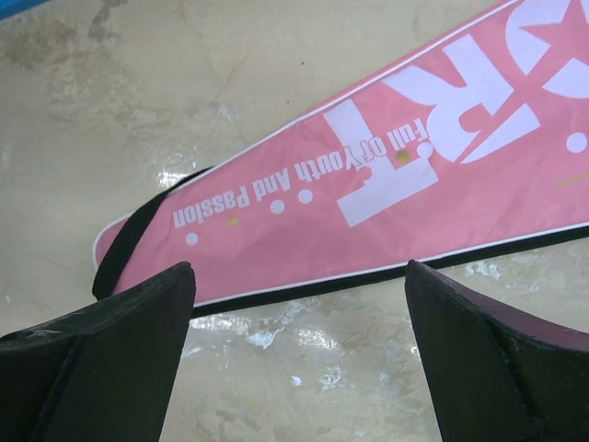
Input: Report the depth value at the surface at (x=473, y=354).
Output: 9.0 cm
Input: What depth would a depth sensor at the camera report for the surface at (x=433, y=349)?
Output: 11.8 cm
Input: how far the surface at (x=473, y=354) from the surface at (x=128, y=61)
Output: 39.2 cm
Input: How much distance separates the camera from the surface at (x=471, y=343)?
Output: 9.1 cm
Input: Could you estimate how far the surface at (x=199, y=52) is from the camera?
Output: 34.6 cm
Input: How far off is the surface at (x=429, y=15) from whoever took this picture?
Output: 32.6 cm
